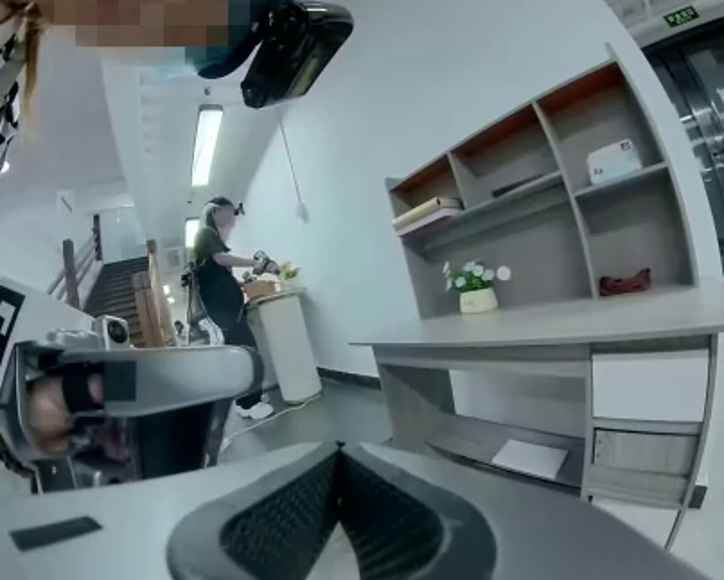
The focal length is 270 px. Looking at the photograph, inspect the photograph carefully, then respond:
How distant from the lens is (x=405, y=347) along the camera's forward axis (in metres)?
0.770

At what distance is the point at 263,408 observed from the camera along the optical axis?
1.720 meters

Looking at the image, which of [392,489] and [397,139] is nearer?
[392,489]

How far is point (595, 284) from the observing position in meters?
0.600

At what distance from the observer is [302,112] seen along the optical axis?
179.4 cm

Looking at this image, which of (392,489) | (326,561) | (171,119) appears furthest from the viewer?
(171,119)

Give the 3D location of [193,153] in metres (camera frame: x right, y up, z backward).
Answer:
(-1.554, 1.313, -2.165)

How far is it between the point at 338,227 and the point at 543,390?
4.587 feet

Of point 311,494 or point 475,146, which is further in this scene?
point 475,146

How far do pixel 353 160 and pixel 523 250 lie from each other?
105.2 cm

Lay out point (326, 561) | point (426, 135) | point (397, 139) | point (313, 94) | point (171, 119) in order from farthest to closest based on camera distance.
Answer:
1. point (171, 119)
2. point (313, 94)
3. point (397, 139)
4. point (426, 135)
5. point (326, 561)

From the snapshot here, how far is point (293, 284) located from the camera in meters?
2.208

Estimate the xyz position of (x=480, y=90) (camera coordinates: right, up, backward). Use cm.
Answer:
(44.0, 73.7, -85.5)

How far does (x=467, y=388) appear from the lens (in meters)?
1.098

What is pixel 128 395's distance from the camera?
0.327ft

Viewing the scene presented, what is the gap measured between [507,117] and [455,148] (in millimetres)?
198

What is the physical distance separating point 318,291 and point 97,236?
5.342 m

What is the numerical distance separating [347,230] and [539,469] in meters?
1.475

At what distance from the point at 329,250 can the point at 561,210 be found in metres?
1.383

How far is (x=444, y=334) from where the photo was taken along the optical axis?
0.694 metres

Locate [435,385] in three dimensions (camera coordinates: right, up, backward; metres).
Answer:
(0.301, -0.381, -1.042)

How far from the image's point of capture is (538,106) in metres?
0.617

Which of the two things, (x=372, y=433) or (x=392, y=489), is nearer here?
(x=392, y=489)
